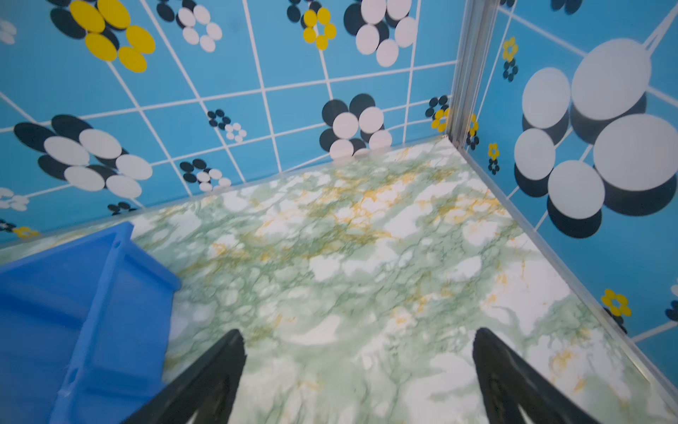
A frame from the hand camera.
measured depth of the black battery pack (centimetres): can't see any black battery pack
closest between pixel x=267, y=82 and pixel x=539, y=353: pixel x=539, y=353
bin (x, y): x=73, y=293
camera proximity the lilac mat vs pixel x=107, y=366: no lilac mat visible
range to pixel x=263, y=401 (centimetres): 25.9
